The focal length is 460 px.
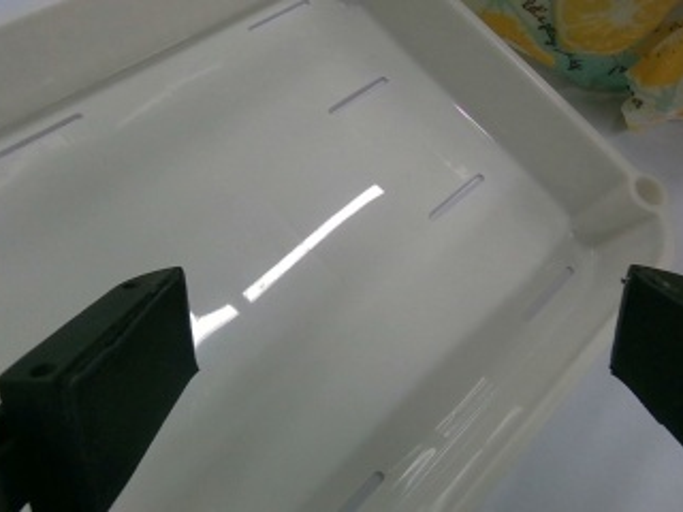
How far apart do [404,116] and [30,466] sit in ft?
0.601

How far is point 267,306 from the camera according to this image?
17.0cm

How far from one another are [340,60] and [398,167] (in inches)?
2.29

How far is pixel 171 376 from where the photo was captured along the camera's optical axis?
0.087 m

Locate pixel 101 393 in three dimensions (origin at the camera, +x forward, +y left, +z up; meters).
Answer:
(0.067, 0.034, -0.020)

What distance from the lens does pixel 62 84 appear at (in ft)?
0.587

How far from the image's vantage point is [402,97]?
0.209m

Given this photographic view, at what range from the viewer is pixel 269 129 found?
0.193m

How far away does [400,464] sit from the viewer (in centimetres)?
16.0

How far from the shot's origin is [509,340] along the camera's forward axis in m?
0.181

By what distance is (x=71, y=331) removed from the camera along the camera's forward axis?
7.1 cm

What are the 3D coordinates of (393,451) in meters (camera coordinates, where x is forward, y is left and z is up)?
(0.161, -0.018, -0.068)

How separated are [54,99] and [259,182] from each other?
0.084 metres

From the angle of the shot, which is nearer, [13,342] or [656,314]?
[656,314]

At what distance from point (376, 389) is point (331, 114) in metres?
0.116

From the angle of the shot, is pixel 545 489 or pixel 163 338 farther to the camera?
pixel 545 489

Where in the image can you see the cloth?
(673, 54)

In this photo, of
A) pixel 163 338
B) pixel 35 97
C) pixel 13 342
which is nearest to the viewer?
pixel 163 338
